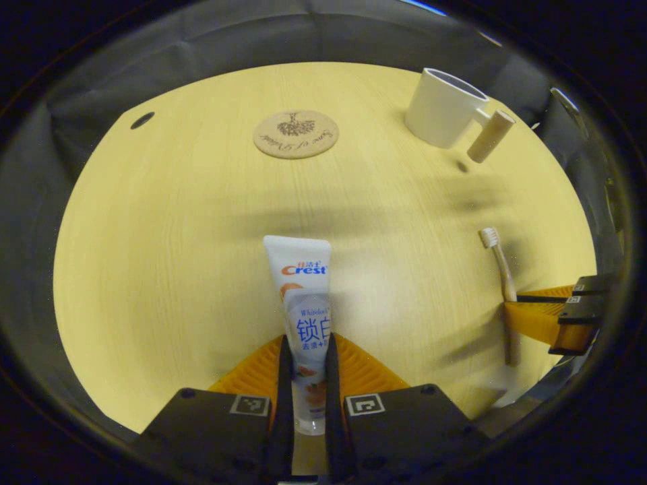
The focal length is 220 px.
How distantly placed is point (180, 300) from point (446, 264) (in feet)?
0.832

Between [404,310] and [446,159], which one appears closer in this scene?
[404,310]

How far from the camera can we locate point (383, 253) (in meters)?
0.185

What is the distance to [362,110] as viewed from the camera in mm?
256

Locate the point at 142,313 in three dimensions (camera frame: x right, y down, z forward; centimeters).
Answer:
(-18.1, 8.1, 14.9)

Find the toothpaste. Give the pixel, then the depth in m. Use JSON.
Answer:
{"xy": [306, 316], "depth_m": 0.110}

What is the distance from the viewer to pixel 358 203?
19.9 centimetres

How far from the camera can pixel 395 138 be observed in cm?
23.7

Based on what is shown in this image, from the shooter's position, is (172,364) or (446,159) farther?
(446,159)

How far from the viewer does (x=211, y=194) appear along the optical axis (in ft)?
0.634

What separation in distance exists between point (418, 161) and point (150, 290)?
33.5 centimetres

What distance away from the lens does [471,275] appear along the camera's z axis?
0.184 metres

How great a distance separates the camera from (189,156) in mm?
211

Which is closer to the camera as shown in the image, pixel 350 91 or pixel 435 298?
pixel 435 298

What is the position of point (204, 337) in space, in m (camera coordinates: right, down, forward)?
(-0.101, 0.093, 0.149)

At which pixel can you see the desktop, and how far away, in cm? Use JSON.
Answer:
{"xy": [173, 256], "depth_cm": 17.0}

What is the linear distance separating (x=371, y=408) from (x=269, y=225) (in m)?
0.170

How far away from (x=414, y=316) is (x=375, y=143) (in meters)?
0.217

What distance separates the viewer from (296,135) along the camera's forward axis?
8.79 inches
